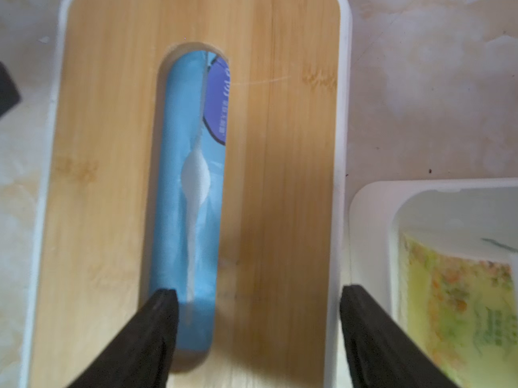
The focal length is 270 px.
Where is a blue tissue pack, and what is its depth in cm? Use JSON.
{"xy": [171, 189], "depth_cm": 11.4}
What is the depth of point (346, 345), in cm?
9.3
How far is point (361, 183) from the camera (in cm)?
16.2
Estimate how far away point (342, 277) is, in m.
0.16
